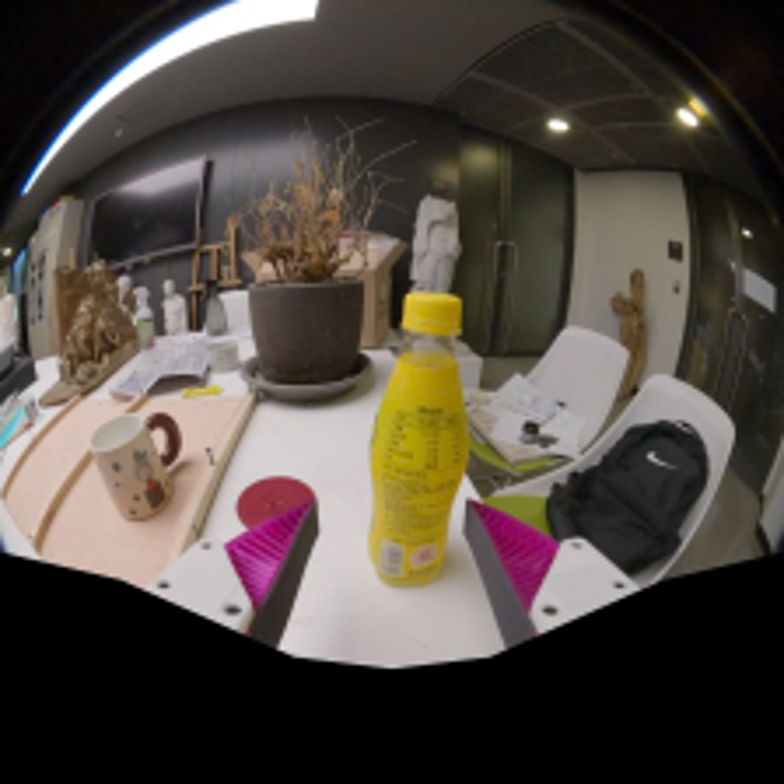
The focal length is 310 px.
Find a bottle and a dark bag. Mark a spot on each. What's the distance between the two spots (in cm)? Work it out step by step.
Bottle: pixel (421, 435), depth ≈ 16.2 cm
Dark bag: pixel (631, 505), depth ≈ 45.9 cm
Difference across the image ≈ 53.8 cm
Depth difference = 45.9 − 16.2 = 29.7 cm
Distance = √(difference across the image² + depth difference²) = √(53.8² + 29.7²) = 61.5 cm
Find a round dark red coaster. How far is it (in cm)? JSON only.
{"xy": [264, 498], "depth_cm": 30.4}
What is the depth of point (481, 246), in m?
2.910
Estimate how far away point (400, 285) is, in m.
2.738
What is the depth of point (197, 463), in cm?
34.0
